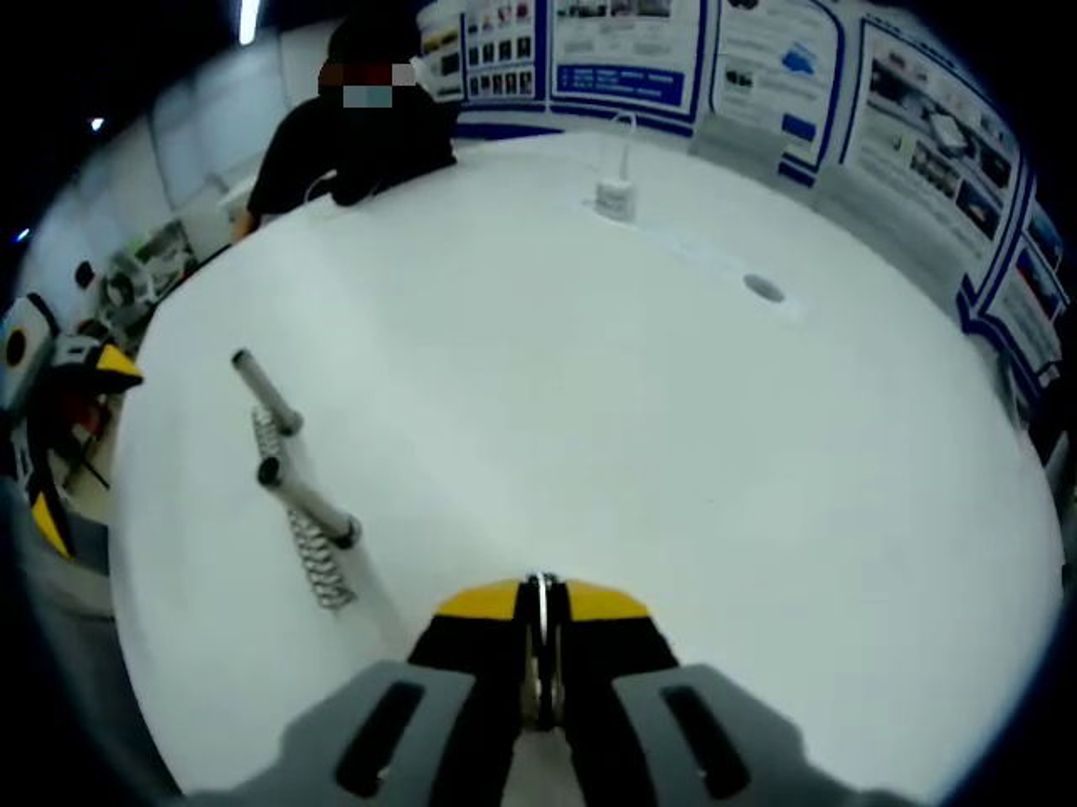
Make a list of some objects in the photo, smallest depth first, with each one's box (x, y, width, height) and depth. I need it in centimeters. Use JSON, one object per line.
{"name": "metal rod", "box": [257, 457, 105, 91], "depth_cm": 8.5}
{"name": "metal spring", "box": [252, 407, 105, 203], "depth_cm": 11.6}
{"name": "metal rod", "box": [232, 348, 71, 87], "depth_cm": 15.7}
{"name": "white cylindrical object", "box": [594, 178, 42, 46], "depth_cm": 29.7}

